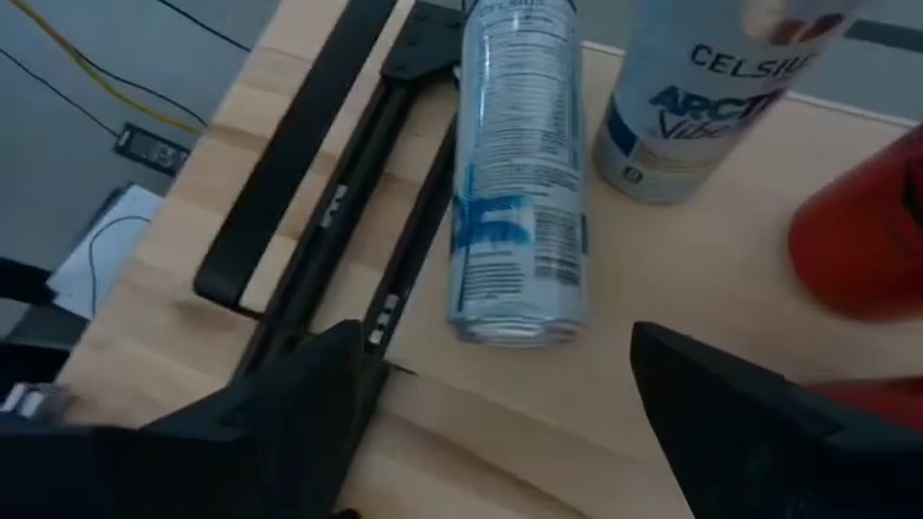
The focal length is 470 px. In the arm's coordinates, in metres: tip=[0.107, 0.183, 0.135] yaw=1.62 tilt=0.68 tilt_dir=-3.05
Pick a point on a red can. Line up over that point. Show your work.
Red can: at (857, 224)
Where the gripper would land: (496, 383)
Error right in the image ≈ 0.133 m
Error up in the image ≈ 0.053 m
Image right, in the arm's axes = (cos(yaw), sin(yaw)) = (cos(1.62), sin(1.62)) = (-0.049, 0.999)
Image up, in the arm's axes = (-sin(yaw), cos(yaw)) = (-0.999, -0.049)
Move = error right × image right + error up × image up = 0.133 × (-0.049, 0.999) + 0.053 × (-0.999, -0.049) = (-0.059, 0.130) m
Target = tip + move = (0.107, 0.183) + (-0.059, 0.130) = (0.048, 0.313) m
Distance to move = √((-0.059)² + 0.130²) = 0.143 m
Lined up to begin with (within 0.02 m)? 0.143 ≥ 0.02, so no
